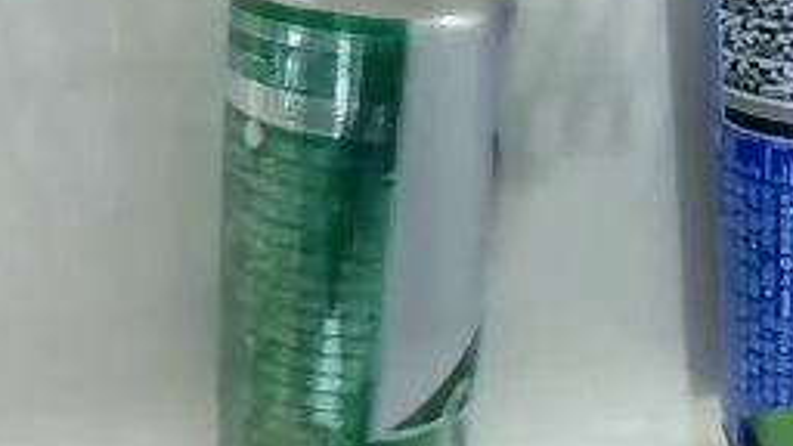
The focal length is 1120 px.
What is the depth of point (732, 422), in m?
0.244
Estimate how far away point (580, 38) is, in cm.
23.6
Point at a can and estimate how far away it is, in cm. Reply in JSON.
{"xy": [363, 48], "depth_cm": 19.2}
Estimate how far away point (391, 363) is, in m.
0.214
